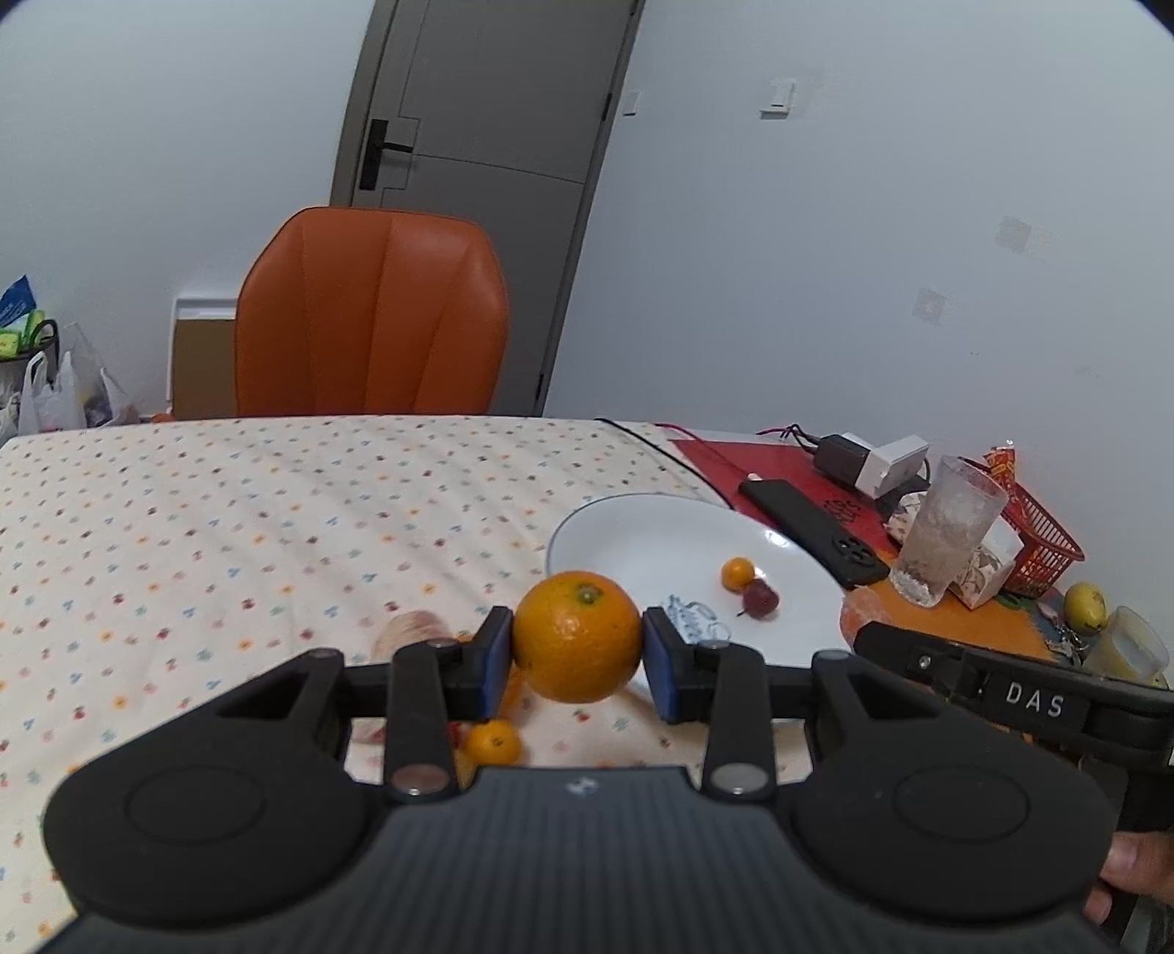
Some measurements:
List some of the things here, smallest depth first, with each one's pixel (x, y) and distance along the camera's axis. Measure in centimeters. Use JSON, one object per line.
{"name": "red grape", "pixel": [759, 600], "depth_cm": 34.9}
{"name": "yellow fruit", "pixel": [736, 574], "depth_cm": 37.0}
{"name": "clear plastic cup", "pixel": [961, 504], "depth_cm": 37.7}
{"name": "white plate", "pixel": [668, 552], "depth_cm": 39.1}
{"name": "black remote control", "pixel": [852, 562], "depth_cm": 45.1}
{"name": "red plastic basket", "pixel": [1036, 525], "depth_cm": 55.5}
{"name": "white power adapter", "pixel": [848, 459], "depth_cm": 59.5}
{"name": "orange leather chair", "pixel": [344, 310], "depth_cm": 86.6}
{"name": "gray door", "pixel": [490, 114], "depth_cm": 146.5}

